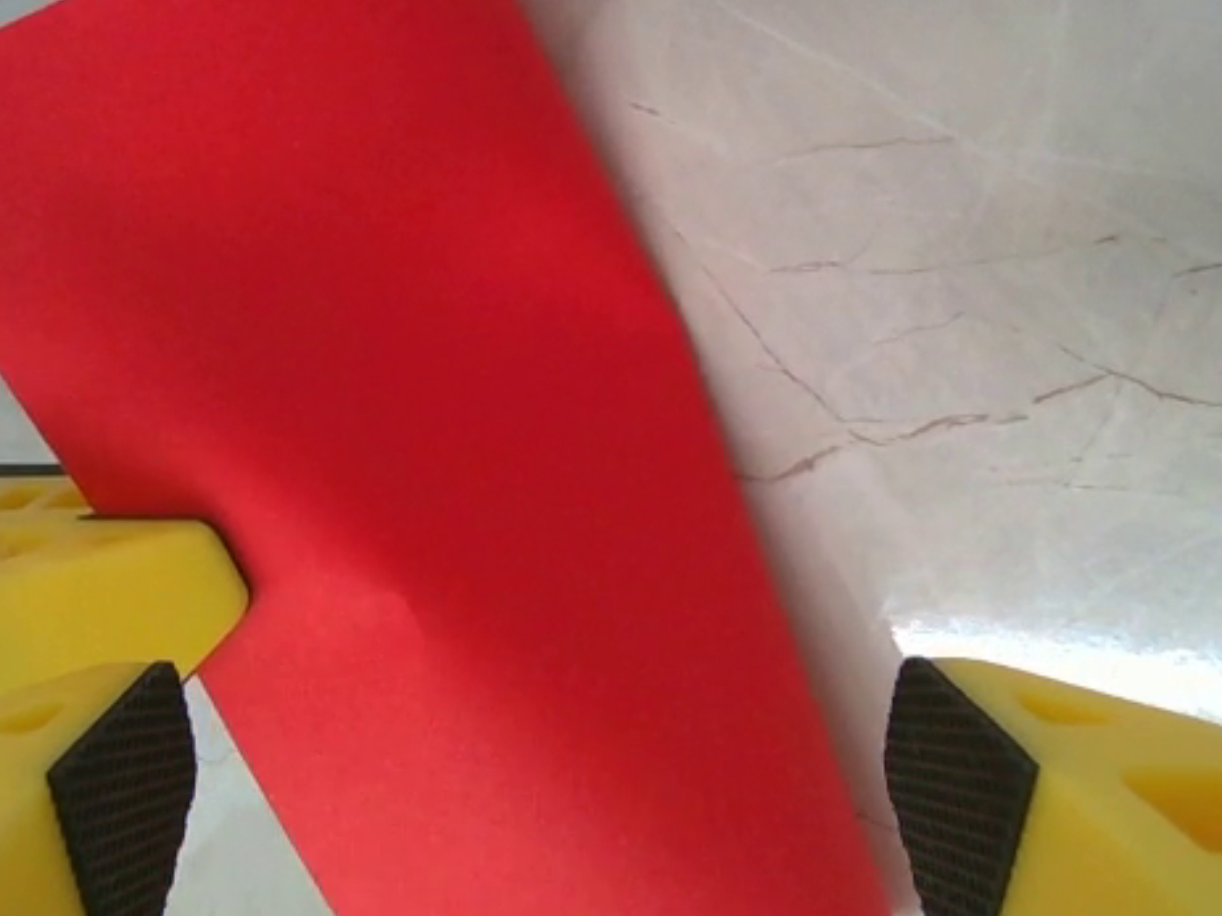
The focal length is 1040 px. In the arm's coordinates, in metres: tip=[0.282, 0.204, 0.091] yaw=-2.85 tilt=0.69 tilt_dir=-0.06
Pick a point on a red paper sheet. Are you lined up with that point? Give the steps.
Red paper sheet: pixel (265, 209)
Where the gripper would land, going straight down: (868, 451)
Offset right in the picture ≈ -0.070 m
Offset up in the picture ≈ 0.038 m
Picture right, in the arm's axes = (cos(yaw), sin(yaw)) = (cos(-2.85), sin(-2.85)) = (-0.958, -0.287)
Picture up, in the arm's axes = (-sin(yaw), cos(yaw)) = (0.287, -0.958)
Move = offset right * picture right + offset up * picture up = -0.070 * (-0.958, -0.287) + 0.038 * (0.287, -0.958) = (0.078, -0.016) m
Target = tip + move = (0.282, 0.204) + (0.078, -0.016) = (0.360, 0.188) m
Length of the move = sqrt(0.078^2 + (-0.016)^2) = 0.080 m
Lined up (within 0.02 m)? 0.080 >= 0.02, so no
